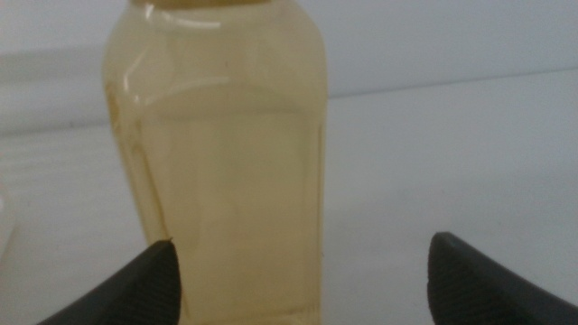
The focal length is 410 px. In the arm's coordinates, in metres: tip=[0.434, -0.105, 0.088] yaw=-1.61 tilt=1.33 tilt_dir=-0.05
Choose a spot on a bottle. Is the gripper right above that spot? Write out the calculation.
Bottle: pixel (236, 224)
Going straight down, the gripper lands: below the picture
Offset right in the picture: about -0.035 m
Offset up in the picture: about 0.103 m
Picture right, in the arm's axes = (cos(yaw), sin(yaw)) = (cos(-1.61), sin(-1.61)) = (-0.039, -0.999)
Picture up, in the arm's axes = (-sin(yaw), cos(yaw)) = (0.999, -0.039)
Move = offset right * picture right + offset up * picture up = -0.035 * (-0.039, -0.999) + 0.103 * (0.999, -0.039) = (0.104, 0.031) m
Target = tip + move = (0.434, -0.105) + (0.104, 0.031) = (0.538, -0.074) m
Distance to move = sqrt(0.104^2 + 0.031^2) = 0.109 m
Lined up (within 0.02 m)? 0.109 >= 0.02, so no
